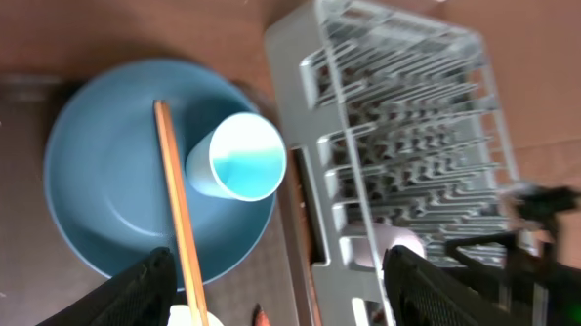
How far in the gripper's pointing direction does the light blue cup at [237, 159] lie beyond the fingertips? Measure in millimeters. 220mm in the pointing direction.
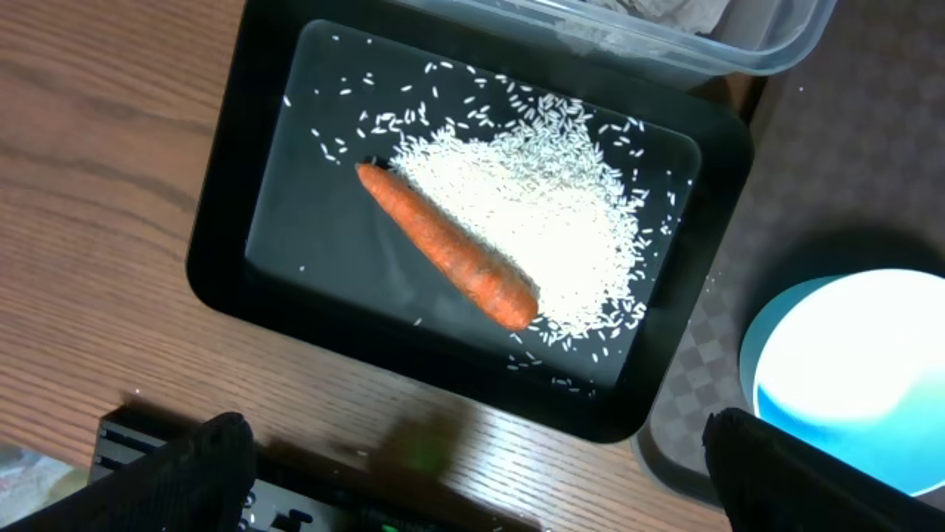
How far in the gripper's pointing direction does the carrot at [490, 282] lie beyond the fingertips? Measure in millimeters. 164mm in the pointing direction.
